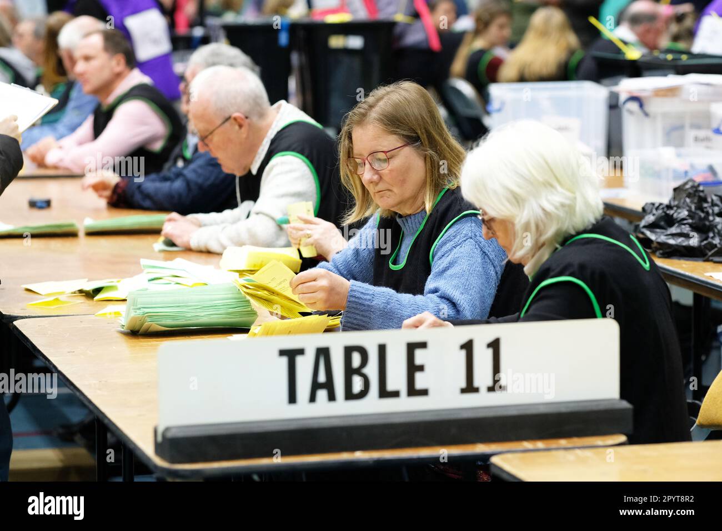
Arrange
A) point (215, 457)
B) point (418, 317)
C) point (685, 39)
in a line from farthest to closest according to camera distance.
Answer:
point (685, 39)
point (418, 317)
point (215, 457)

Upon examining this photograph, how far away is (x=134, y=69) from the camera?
10.4m

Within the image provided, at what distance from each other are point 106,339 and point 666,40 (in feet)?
32.4

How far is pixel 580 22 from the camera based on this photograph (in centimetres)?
1626

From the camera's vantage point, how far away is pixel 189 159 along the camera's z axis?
9082mm

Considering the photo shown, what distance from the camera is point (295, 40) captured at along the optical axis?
47.0 feet

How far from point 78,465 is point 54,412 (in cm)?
148

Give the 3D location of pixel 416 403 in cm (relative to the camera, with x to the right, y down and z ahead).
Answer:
(10, 25, 352)

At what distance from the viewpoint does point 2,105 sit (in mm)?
6313

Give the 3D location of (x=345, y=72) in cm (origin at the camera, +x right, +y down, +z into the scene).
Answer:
(-11, -145, 1445)

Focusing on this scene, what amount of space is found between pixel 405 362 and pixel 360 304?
1142 mm

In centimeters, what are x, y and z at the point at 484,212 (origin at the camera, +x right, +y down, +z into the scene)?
(26, -11, 400)

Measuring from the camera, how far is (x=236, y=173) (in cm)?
716

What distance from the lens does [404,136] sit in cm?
498

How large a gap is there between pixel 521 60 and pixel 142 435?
1095cm

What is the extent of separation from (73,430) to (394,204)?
12.0 feet

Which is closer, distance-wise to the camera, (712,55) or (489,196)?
(489,196)

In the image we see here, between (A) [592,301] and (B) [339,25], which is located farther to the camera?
(B) [339,25]

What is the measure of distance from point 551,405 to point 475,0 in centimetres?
1868

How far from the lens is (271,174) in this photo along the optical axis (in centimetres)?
684

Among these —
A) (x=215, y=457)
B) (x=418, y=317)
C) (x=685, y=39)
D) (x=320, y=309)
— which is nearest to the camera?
(x=215, y=457)

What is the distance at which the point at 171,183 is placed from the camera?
27.3ft

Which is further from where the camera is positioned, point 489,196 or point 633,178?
point 633,178
